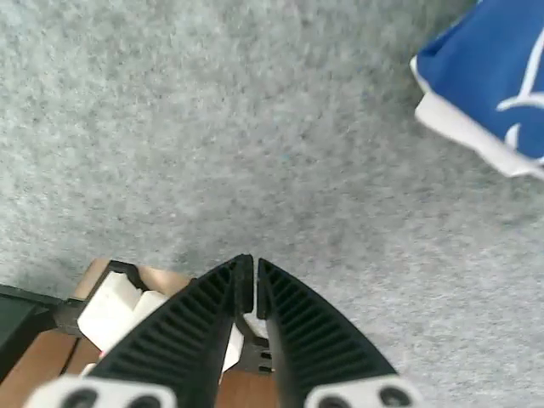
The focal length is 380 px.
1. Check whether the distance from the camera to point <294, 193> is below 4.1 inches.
no
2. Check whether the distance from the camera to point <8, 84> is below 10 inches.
yes
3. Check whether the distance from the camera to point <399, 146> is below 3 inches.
no
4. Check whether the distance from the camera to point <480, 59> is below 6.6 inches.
yes
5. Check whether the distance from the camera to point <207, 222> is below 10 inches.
yes
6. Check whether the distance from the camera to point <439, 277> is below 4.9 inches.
no
